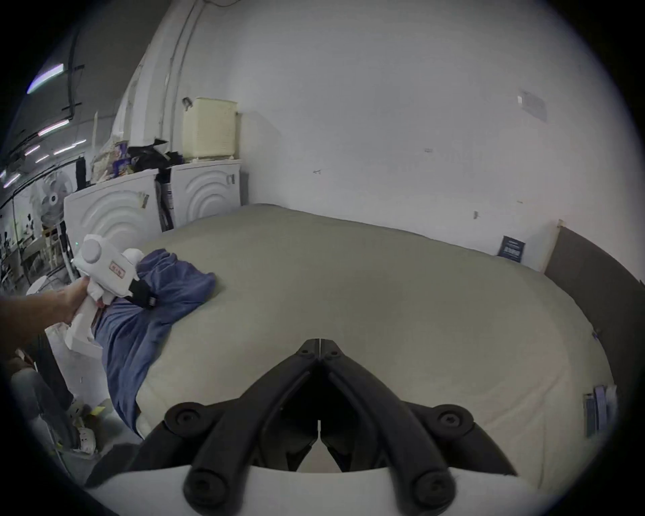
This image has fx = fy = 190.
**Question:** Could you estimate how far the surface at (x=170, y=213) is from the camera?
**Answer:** around 88.6cm

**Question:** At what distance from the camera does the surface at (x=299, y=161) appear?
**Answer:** around 115.8cm

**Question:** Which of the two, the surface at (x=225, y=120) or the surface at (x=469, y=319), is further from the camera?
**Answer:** the surface at (x=225, y=120)

